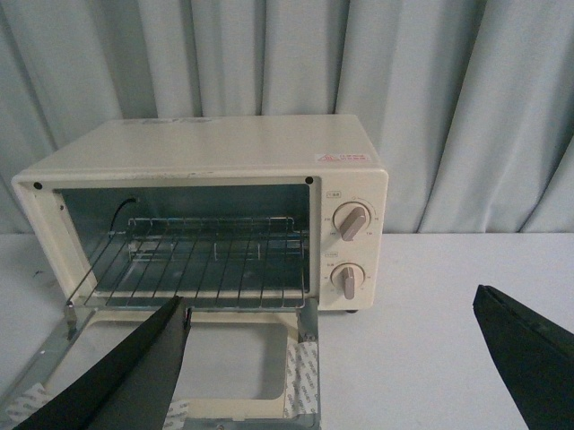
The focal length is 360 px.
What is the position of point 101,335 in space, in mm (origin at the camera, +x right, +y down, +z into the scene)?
(-218, 137, 415)

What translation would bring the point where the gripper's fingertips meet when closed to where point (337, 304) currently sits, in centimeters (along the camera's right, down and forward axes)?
(4.8, 7.2, 29.5)

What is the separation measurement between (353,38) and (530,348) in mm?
422

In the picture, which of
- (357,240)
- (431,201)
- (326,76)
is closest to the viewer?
(357,240)

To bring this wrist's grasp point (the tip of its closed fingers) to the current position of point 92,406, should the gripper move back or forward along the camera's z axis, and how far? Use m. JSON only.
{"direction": "back", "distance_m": 0.038}

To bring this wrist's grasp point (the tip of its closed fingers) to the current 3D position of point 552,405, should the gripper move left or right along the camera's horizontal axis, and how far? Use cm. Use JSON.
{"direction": "right", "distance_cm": 4.8}

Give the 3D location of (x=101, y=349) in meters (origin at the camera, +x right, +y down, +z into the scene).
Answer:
(-0.208, 0.147, 0.397)

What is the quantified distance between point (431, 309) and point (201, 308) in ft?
0.918

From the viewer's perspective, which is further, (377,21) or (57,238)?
(377,21)

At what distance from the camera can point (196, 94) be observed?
479 mm

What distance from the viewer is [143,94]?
48.6 centimetres

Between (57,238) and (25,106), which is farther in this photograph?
(25,106)

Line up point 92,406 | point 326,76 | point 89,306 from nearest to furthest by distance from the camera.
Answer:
1. point 92,406
2. point 89,306
3. point 326,76

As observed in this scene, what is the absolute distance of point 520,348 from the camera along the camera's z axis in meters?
0.082

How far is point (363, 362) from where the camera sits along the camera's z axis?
1.241 ft

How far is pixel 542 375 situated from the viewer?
7.7cm

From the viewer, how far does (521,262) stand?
0.514 metres

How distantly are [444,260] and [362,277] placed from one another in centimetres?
21.4

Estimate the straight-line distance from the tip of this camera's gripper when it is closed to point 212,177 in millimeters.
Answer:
239

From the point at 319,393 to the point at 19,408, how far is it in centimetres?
28.6

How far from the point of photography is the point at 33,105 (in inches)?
18.95

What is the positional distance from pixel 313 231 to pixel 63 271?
27.2cm

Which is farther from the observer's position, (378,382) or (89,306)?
(89,306)

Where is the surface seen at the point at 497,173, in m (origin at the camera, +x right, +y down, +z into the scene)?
(0.298, -0.065, 0.504)

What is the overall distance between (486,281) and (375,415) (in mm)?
261

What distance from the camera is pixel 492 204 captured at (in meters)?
0.544

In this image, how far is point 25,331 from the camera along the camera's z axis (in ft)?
1.391
